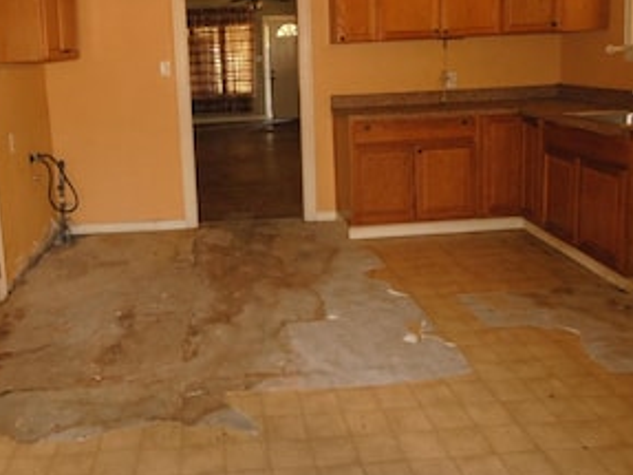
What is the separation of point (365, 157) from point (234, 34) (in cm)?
754

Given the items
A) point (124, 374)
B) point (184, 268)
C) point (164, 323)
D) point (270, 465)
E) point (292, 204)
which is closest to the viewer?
point (270, 465)

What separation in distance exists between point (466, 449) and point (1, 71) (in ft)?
10.6

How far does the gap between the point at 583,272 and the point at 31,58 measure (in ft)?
11.9

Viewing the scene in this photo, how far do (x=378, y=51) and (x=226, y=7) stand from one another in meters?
6.94

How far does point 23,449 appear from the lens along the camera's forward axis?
2.27m

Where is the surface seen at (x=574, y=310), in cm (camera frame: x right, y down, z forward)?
(131, 35, 348)

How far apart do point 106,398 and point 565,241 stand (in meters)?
3.05

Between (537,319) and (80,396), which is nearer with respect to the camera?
(80,396)

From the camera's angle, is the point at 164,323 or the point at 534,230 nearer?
the point at 164,323

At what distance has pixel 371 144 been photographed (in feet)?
14.5

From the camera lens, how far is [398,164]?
14.8ft

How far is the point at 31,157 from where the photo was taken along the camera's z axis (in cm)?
405

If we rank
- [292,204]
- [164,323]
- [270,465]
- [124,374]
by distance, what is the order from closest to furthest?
[270,465] < [124,374] < [164,323] < [292,204]

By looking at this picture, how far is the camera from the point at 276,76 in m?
11.2

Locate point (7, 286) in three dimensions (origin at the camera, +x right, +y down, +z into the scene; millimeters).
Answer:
(-1941, 304, 3616)

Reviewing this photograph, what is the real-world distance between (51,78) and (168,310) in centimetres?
231

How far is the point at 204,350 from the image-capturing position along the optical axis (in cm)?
302

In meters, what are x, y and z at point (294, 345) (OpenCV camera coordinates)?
(-0.13, 0.51, 3.08)

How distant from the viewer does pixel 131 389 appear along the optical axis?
267 centimetres

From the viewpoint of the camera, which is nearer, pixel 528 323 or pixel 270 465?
pixel 270 465

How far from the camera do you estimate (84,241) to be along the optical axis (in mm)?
4620

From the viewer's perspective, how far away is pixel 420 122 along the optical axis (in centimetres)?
442
